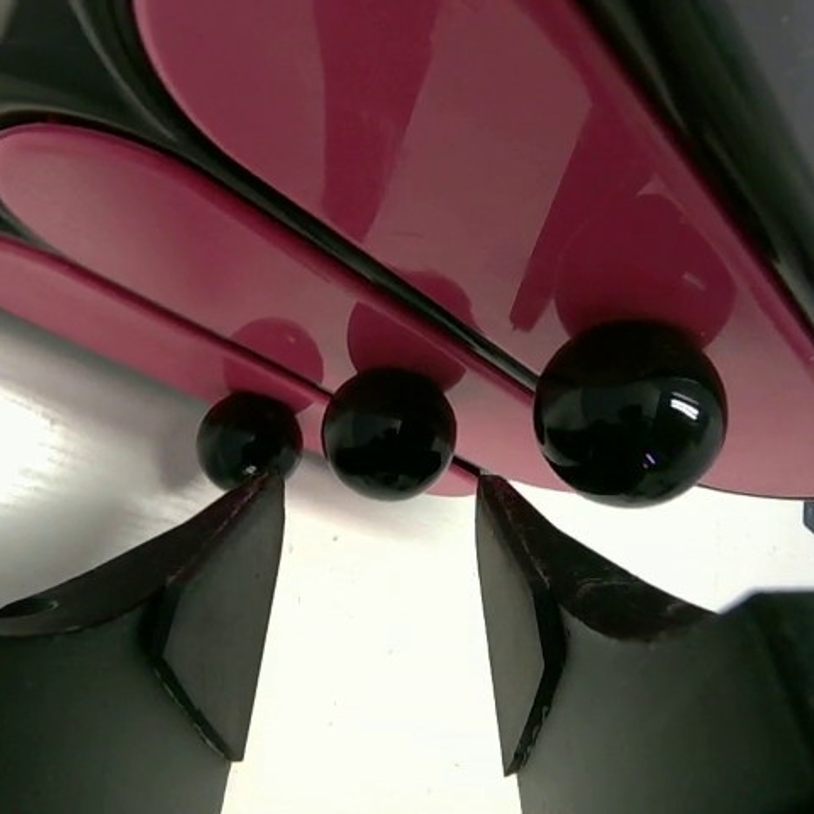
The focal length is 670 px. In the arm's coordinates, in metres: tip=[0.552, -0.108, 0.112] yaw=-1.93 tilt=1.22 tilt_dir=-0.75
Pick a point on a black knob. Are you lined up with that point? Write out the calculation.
Black knob: pixel (630, 402)
Where the gripper would land if lowered vertically: (377, 488)
Offset right in the image ≈ -0.010 m, after correcting for the viewing angle (in raw pixels, the point is right of the landing spot)
Offset up in the image ≈ 0.010 m
Image right, in the arm's axes = (cos(yaw), sin(yaw)) = (cos(-1.93), sin(-1.93)) = (-0.352, -0.936)
Image up, in the arm's axes = (-sin(yaw), cos(yaw)) = (0.936, -0.352)
Move = offset right * image right + offset up * image up = -0.010 * (-0.352, -0.936) + 0.010 * (0.936, -0.352) = (0.013, 0.006) m
Goal = tip + move = (0.552, -0.108) + (0.013, 0.006) = (0.565, -0.102) m
Length of the move = sqrt(0.013^2 + 0.006^2) = 0.014 m
Lined up (within 0.02 m)? 0.014 < 0.02, so yes
